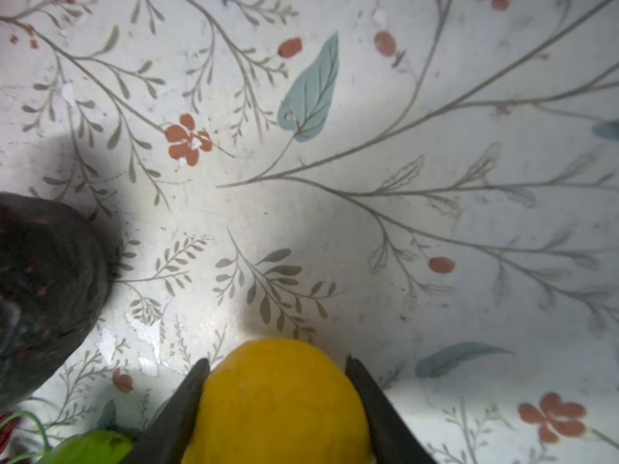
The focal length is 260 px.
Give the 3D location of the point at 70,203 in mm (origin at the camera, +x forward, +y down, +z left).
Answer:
(107, -12, 109)

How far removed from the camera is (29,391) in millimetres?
91

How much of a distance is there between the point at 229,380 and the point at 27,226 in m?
0.081

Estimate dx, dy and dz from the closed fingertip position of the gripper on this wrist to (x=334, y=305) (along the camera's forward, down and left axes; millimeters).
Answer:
(9, -22, -21)

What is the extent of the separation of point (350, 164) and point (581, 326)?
0.090m

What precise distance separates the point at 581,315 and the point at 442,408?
0.178ft

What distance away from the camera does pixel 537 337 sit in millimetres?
98

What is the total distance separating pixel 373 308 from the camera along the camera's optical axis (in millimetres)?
102

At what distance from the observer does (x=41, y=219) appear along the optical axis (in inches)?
3.13

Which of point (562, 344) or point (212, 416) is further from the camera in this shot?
point (562, 344)

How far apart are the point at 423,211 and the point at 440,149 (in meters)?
0.020

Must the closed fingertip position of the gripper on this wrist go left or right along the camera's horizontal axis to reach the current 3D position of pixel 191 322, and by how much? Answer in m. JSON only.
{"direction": "left", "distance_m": 0.041}

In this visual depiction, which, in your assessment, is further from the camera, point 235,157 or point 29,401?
point 29,401

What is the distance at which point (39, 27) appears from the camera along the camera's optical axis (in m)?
0.094

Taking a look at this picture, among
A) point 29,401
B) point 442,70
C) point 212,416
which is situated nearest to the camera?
point 212,416

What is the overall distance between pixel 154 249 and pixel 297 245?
0.207 ft

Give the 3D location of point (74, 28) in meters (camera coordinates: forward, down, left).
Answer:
(0.093, -0.077, 0.094)

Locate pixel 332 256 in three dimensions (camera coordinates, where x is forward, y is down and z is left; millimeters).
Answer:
(100, 8, -8)

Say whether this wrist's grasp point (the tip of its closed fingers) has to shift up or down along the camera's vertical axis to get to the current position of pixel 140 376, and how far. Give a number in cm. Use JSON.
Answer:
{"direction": "down", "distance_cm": 1.8}

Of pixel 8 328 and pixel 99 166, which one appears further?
pixel 99 166

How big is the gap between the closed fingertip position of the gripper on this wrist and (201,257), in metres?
0.053

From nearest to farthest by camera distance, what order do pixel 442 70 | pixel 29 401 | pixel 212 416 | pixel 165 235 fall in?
pixel 212 416 < pixel 442 70 < pixel 165 235 < pixel 29 401

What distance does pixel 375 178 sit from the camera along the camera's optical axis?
9.3 centimetres

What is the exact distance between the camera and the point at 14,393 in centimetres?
8.5

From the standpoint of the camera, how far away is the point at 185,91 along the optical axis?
0.307 feet

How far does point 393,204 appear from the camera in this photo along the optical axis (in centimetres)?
9.4

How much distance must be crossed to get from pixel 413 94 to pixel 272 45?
50 mm
